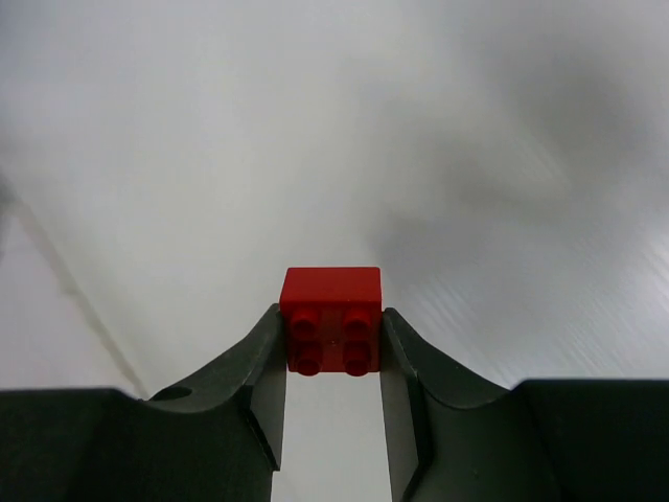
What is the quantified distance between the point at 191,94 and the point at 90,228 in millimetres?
189

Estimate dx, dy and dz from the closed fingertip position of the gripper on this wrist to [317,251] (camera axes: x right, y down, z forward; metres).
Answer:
(-0.013, -0.025, 0.111)

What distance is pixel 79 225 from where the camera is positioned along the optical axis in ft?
1.29

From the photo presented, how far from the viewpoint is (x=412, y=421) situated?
8.0cm

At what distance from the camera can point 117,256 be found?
37.3 cm

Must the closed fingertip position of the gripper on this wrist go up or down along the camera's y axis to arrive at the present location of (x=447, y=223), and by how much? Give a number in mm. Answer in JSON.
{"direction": "up", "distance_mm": 39}

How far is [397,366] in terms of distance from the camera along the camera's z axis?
0.10m

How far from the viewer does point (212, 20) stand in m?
0.26

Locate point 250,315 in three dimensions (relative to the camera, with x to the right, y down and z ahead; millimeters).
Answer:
(-67, 43, 302)

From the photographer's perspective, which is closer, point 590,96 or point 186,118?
point 590,96

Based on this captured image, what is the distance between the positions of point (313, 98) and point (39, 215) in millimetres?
365

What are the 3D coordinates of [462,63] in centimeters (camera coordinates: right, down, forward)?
(5.7, -9.2, 19.4)

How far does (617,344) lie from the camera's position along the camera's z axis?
186 mm

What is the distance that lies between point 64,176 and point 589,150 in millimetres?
432

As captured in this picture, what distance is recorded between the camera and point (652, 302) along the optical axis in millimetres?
176

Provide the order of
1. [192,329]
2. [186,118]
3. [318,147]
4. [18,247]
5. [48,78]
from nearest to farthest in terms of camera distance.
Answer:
[318,147]
[186,118]
[192,329]
[48,78]
[18,247]

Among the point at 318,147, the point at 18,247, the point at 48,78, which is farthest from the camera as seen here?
the point at 18,247

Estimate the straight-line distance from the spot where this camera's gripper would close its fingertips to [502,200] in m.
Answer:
0.11

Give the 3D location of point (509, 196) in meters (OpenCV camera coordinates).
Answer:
(0.080, -0.029, 0.196)

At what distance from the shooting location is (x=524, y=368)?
0.21 metres

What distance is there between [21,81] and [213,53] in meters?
0.26

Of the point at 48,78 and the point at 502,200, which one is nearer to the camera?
the point at 502,200

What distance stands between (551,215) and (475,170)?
41mm

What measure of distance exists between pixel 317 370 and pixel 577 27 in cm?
17.3

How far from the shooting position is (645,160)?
167 mm

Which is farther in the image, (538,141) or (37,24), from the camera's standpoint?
(37,24)

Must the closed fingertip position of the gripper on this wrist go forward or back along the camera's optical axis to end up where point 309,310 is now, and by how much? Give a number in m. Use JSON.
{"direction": "back", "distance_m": 0.022}
